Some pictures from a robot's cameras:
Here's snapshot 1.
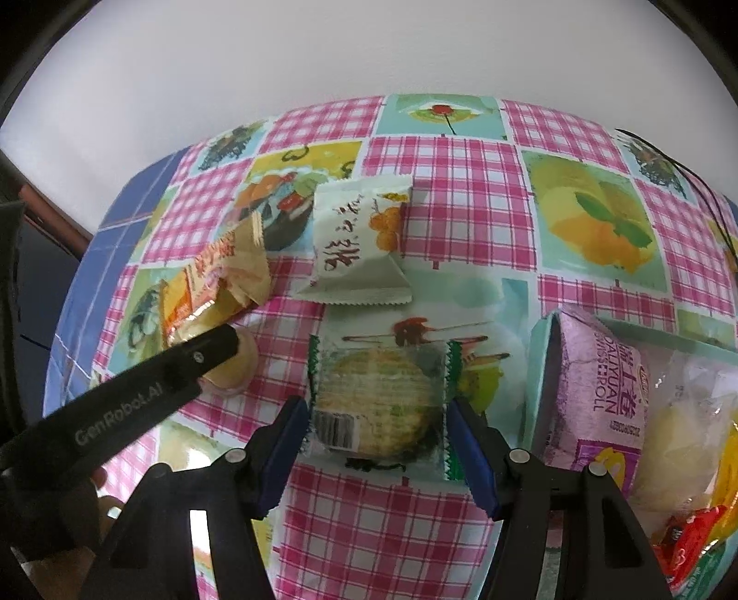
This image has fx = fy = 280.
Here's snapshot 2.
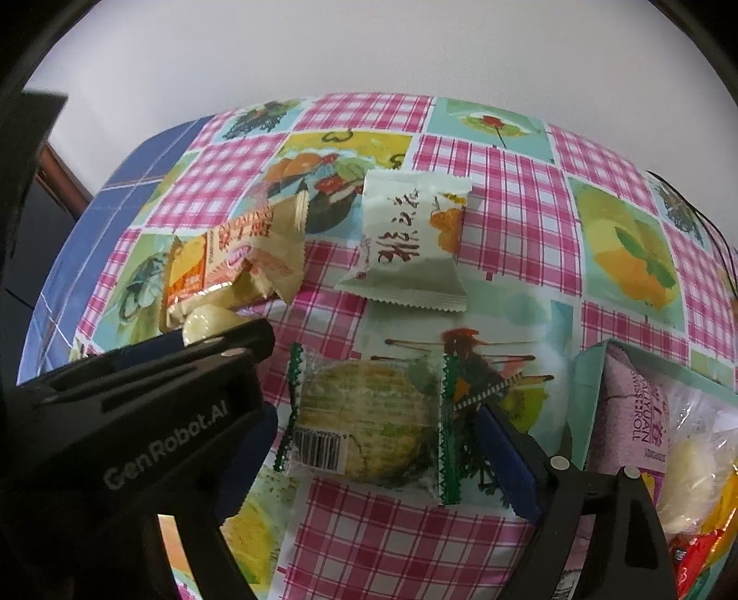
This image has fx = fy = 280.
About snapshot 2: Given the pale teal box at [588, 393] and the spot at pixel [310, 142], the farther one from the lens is the spot at pixel [310, 142].
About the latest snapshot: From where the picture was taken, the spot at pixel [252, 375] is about 6.5 cm away.
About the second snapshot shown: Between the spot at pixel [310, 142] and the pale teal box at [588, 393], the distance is 26.3 cm.
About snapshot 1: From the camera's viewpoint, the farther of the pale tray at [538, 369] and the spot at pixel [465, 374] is the spot at pixel [465, 374].
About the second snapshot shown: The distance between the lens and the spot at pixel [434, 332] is 14.0 cm.
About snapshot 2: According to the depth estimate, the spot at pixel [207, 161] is 22.6 cm from the camera.
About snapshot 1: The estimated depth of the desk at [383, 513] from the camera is 12.1 cm.
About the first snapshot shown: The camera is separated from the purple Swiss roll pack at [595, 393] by 8.4 cm.
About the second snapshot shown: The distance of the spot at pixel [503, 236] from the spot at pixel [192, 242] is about 18.8 cm.
